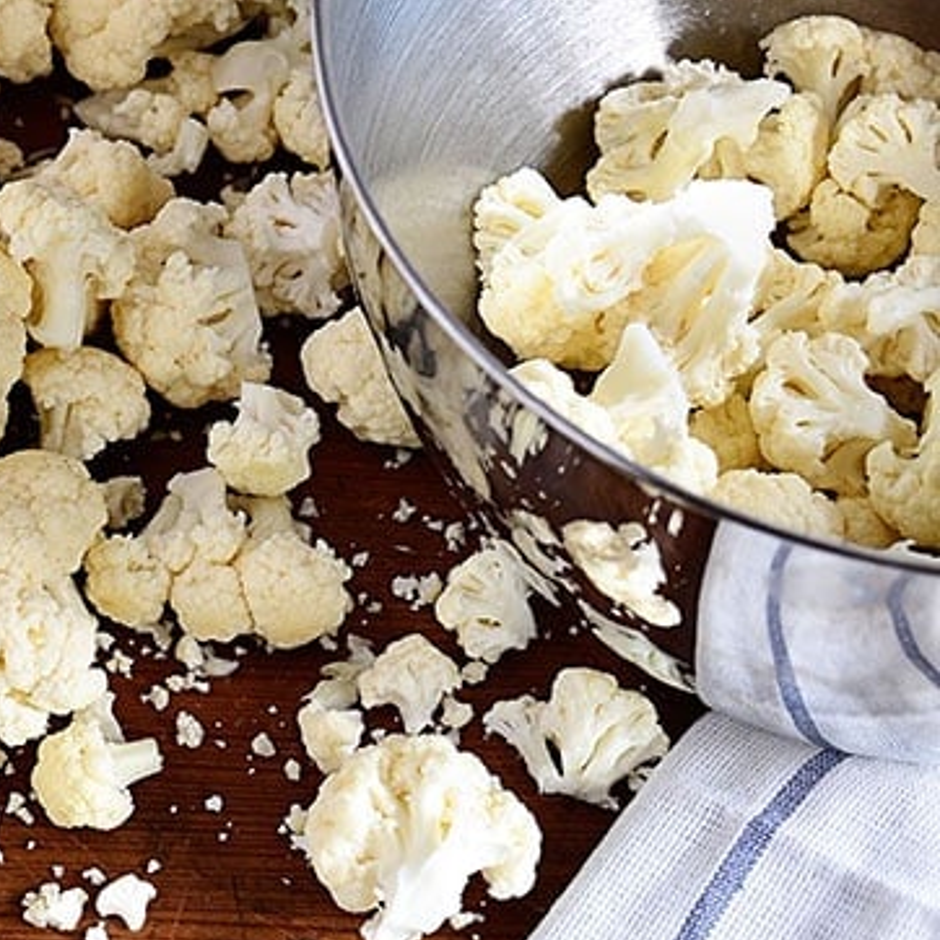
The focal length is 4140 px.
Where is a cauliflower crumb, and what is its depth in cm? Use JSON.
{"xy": [582, 736], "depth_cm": 78.9}
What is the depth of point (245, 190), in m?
0.878
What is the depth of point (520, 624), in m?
0.808
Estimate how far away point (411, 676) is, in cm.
80.0
